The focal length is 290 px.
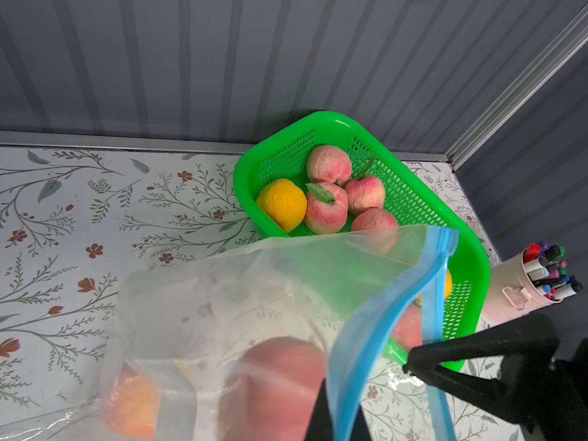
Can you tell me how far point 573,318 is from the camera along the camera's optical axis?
49.8 cm

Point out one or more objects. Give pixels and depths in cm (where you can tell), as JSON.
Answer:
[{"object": "orange fruit", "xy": [131, 408], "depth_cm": 28.4}, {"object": "green basket", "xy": [249, 179], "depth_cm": 38.2}, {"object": "peach", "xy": [271, 399]}]

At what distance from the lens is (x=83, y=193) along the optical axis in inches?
16.24

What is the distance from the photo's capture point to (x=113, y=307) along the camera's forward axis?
1.174ft

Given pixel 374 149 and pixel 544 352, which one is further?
pixel 374 149

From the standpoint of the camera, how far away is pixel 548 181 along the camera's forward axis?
534 mm

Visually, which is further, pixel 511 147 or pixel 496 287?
pixel 511 147

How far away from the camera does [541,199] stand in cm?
54.8

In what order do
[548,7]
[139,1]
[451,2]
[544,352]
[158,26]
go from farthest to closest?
[548,7] → [451,2] → [158,26] → [139,1] → [544,352]

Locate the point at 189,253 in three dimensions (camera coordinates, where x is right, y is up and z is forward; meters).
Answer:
(-0.133, -0.042, 0.410)

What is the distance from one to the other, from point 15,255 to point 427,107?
2.163ft

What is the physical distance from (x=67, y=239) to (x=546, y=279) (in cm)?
66.1

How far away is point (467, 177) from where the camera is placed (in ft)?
2.338

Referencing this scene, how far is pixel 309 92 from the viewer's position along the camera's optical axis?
48.0 cm

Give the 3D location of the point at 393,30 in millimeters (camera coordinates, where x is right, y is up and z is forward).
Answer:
(152, 267, 422)

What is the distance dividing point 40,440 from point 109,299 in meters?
0.122

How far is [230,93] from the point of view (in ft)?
1.483

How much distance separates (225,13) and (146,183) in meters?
0.232
